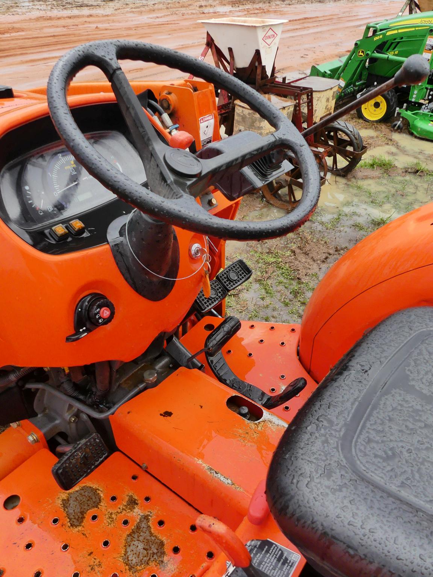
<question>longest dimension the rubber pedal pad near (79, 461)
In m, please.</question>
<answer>0.12 meters.</answer>
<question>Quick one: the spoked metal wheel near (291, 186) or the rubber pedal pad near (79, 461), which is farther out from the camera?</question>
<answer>The spoked metal wheel.</answer>
